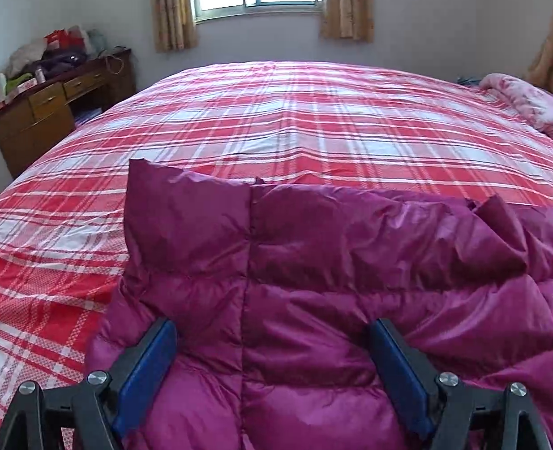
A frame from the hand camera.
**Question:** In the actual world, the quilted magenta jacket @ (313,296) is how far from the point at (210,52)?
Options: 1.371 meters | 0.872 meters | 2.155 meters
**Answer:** 2.155 meters

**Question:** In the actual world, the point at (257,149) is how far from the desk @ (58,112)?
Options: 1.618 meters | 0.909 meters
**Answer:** 1.618 meters

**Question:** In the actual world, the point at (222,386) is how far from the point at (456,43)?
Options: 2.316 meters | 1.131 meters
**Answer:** 2.316 meters

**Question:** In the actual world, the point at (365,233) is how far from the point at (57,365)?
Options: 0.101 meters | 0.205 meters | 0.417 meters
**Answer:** 0.205 meters

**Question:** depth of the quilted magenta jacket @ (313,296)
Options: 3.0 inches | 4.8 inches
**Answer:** 4.8 inches

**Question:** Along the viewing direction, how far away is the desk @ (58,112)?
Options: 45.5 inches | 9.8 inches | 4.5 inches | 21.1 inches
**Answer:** 45.5 inches

